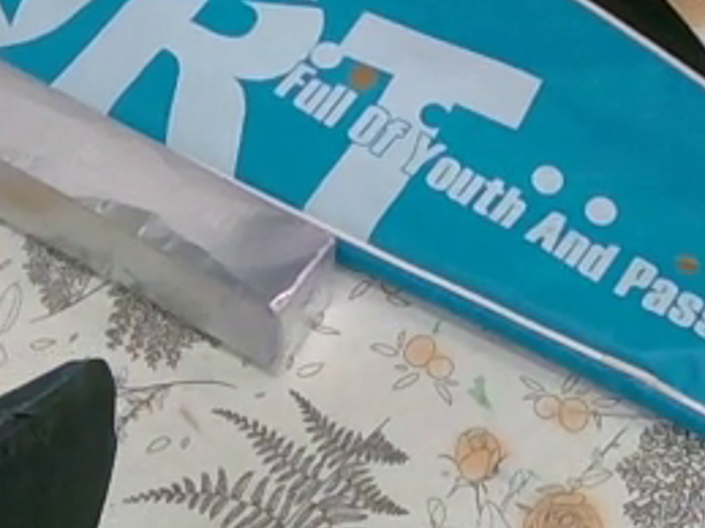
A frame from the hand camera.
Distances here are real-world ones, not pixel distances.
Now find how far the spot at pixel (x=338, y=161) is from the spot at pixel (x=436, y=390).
97 millimeters
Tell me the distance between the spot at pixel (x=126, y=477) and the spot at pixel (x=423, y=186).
152 millimeters
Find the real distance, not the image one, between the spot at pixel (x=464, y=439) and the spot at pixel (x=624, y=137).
137 millimeters
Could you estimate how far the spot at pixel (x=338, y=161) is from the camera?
415 millimeters
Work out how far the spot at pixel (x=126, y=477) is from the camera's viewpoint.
378 millimeters
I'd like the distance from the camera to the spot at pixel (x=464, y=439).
381 millimeters
